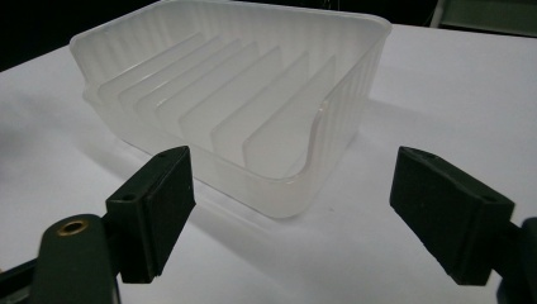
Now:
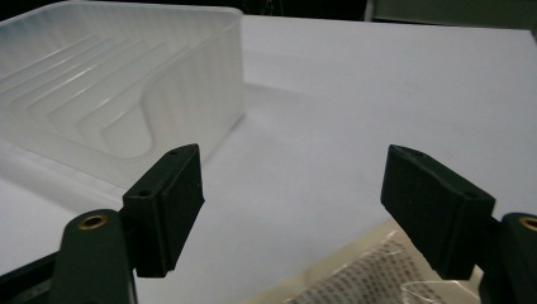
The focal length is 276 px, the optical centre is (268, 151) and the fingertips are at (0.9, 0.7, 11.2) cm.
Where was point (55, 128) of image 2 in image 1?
[181, 132]
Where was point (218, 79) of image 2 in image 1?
[357, 95]
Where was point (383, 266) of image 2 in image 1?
out of view
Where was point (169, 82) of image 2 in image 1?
[334, 102]
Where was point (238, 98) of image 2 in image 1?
[360, 114]
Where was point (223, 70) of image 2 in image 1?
[363, 86]
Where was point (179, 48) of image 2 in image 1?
[298, 55]
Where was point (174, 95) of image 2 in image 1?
[332, 114]
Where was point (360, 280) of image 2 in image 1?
out of view
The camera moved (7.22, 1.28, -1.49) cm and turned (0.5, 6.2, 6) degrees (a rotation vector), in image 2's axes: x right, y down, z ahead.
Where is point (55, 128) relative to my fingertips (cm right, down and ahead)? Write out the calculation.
In image 1: (181, 132)
Lens distortion: small
With the camera's turn undone = (181, 132) rotated by (-0.5, -6.2, -6) degrees = (145, 145)
Disparity in x = 145 - 55 = 90 px
Pixels from centre = 145 - 268 = -123 px
Depth = (focal length · move right - pixels from centre · move ahead) / disparity = (276 · 7.22 - (-123) · (-1.49)) / 90 = (1992.72 - 183.27) / 90 = 1809.45 / 90 = 20.1 cm
Right of the camera ≈ -15.7 cm
Down from the camera ≈ -1.7 cm
From the fingertips = (right, down, depth) - fingertips = (-15.7, -1.7, 20.1) - (0.9, 0.7, 11.2) = (-16.6, -2.4, 8.9) cm
Between the fingers? no
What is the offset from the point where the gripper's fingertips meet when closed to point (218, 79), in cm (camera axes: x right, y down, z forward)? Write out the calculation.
In image 1: (357, 95)
Lens distortion: small
With the camera's turn undone = (357, 95) rotated by (-0.5, -6.2, -6) degrees = (319, 92)
Disparity in x = 319 - 218 = 101 px
Pixels from centre = 319 - 268 = 51 px
Depth = (focal length · move right - pixels from centre · move ahead) / disparity = (276 · 7.22 - 51 · (-1.49)) / 101 = (1992.72 - (-75.99)) / 101 = 2068.71 / 101 = 20.5 cm
Right of the camera = (x - centre x) · depth / focal length = (218 - 268) · 20.5 / 276 = -3.7 cm
Down from the camera = (y - centre y) · depth / focal length = (79 - 151) · 20.5 / 276 = -5.3 cm
From the fingertips = (right, down, depth) - fingertips = (-3.7, -5.3, 20.5) - (0.9, 0.7, 11.2) = (-4.6, -6.0, 9.3) cm
Between the fingers? no
